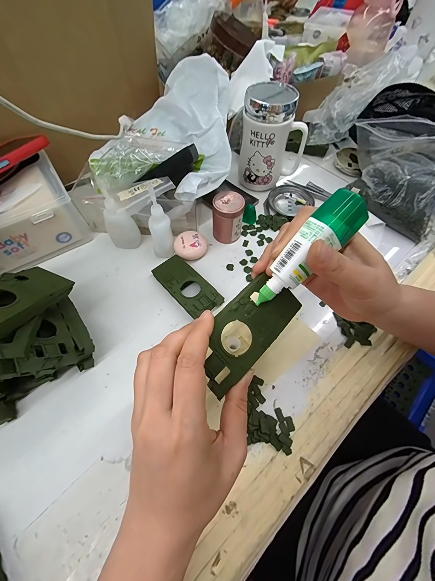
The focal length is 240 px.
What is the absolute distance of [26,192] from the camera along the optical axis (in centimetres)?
31.9

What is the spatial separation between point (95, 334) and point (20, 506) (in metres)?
0.170

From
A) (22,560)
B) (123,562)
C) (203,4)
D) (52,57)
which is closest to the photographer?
(123,562)

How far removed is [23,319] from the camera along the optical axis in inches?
8.11

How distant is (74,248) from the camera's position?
371 mm

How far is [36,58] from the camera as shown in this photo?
33.3 centimetres

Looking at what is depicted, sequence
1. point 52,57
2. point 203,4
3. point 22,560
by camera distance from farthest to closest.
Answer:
point 203,4
point 52,57
point 22,560

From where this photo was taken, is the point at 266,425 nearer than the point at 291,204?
Yes

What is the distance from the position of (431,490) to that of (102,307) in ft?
1.292

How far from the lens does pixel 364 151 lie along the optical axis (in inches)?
17.19

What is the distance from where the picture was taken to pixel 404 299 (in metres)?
0.204

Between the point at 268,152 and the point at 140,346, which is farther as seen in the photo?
the point at 268,152

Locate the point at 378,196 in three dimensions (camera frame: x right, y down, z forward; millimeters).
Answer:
(256, -149, 384)

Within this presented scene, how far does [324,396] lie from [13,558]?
1.069 feet

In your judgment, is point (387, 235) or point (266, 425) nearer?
point (266, 425)

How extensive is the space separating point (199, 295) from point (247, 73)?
0.435 metres

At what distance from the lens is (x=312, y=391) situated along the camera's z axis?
0.276m

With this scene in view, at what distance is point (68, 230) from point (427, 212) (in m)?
0.544

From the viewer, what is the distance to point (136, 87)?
17.78 inches

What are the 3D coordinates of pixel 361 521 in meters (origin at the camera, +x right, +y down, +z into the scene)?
(0.142, 0.228, 0.238)

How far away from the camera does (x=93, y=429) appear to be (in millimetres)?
255

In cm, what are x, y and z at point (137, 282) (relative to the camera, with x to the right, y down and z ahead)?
(-11.6, -1.1, 34.8)

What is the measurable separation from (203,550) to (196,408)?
170 mm
